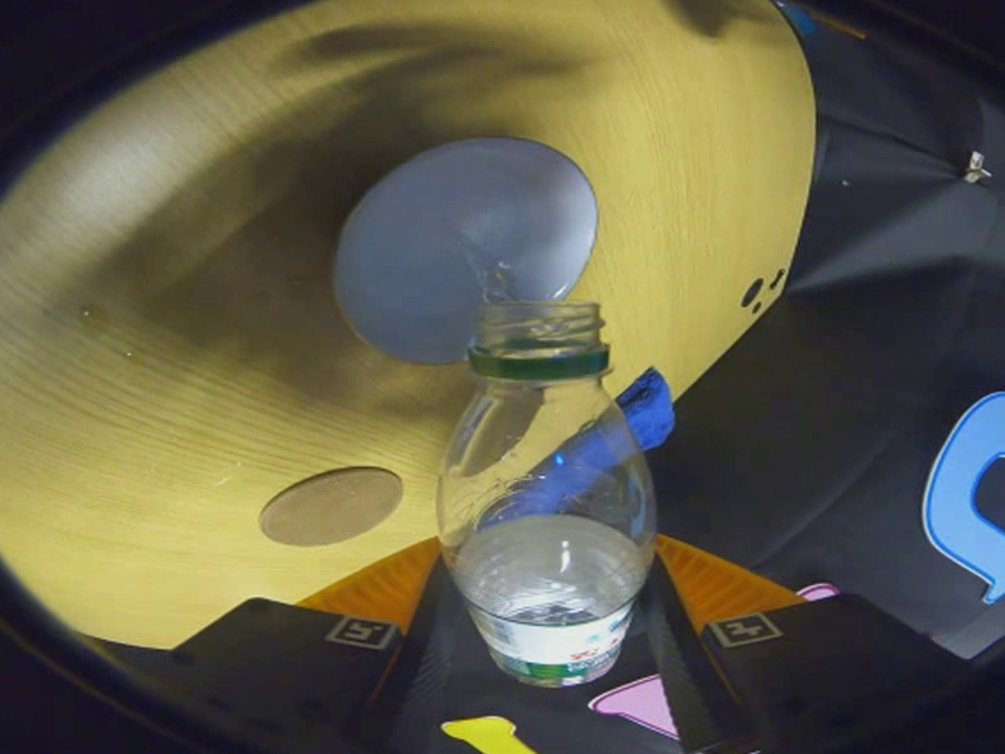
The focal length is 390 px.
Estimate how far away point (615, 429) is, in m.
0.10
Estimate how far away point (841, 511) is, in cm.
33.0
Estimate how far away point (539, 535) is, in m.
0.10
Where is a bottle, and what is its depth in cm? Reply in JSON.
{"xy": [548, 528], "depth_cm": 9.7}
